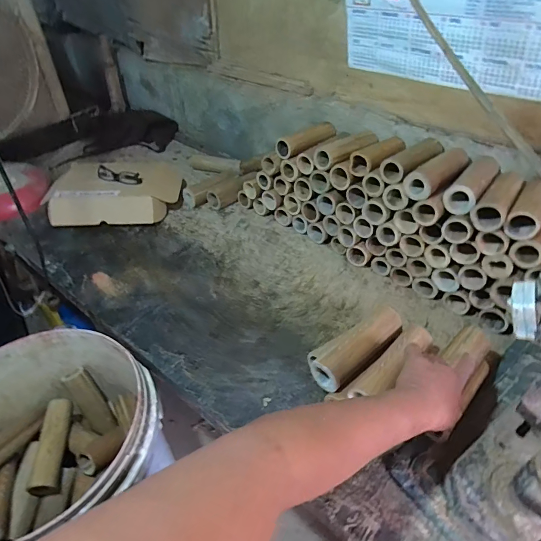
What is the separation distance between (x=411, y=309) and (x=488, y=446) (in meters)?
0.325

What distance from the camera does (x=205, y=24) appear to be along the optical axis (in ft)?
3.722

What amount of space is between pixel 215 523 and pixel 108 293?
0.670 m

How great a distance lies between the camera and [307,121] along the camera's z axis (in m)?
1.062

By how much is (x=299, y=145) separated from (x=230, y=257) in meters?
0.331

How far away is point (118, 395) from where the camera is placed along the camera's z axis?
90.8 centimetres

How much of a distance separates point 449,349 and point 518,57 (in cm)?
52.9

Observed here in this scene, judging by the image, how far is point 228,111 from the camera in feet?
3.913

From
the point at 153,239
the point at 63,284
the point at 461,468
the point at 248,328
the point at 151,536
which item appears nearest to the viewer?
the point at 151,536

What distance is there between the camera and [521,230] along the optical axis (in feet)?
2.220

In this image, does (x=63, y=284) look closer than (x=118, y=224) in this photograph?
Yes

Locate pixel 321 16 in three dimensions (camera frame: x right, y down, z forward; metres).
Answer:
(0.122, -0.606, 0.901)

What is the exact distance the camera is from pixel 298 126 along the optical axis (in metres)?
1.071

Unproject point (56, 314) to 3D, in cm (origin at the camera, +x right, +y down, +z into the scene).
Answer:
(-77.3, 15.8, 136.4)

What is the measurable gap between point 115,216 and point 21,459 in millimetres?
594

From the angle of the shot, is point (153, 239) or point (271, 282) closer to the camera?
point (271, 282)

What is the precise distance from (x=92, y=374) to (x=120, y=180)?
52.2 centimetres

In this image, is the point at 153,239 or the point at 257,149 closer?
the point at 153,239

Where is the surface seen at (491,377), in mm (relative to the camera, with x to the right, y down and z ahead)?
(405, 197, 692)

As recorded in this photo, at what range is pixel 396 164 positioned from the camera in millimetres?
740

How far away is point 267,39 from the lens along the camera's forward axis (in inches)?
41.95

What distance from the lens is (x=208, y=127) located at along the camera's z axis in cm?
133.5

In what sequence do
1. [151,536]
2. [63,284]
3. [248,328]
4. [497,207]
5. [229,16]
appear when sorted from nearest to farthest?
1. [151,536]
2. [497,207]
3. [248,328]
4. [63,284]
5. [229,16]
